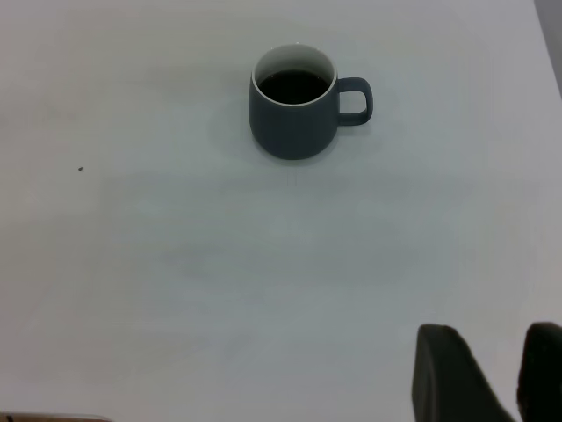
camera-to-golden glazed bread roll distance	No golden glazed bread roll visible
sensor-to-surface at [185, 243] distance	51.3cm
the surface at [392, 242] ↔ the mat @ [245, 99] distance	Not in frame
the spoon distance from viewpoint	Spoon not found
